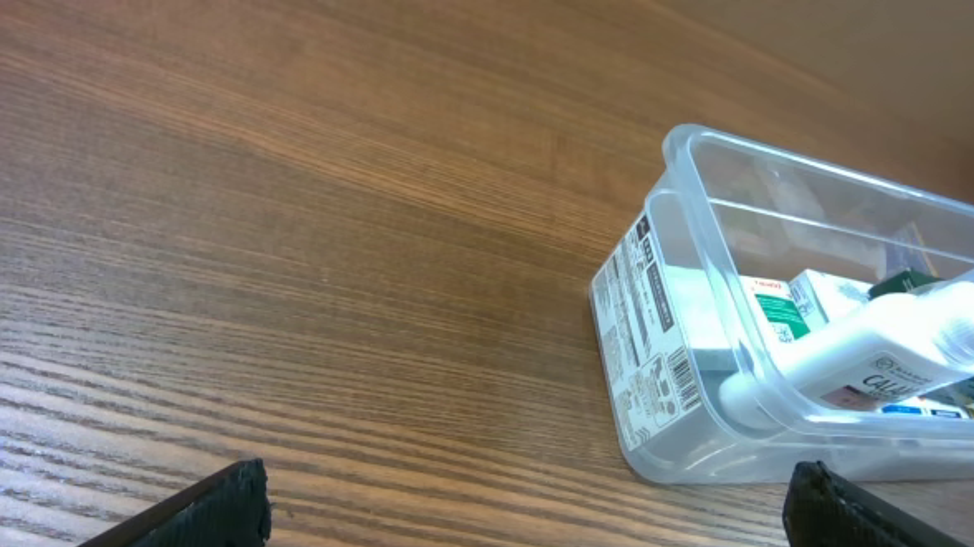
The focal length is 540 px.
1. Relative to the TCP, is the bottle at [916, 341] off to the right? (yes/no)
Yes
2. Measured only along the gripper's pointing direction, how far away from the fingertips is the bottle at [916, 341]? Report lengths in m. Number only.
0.094
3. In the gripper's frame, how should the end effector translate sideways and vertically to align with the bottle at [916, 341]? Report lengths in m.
0.139 right; 0.025 down
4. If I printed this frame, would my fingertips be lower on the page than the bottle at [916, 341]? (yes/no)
Yes
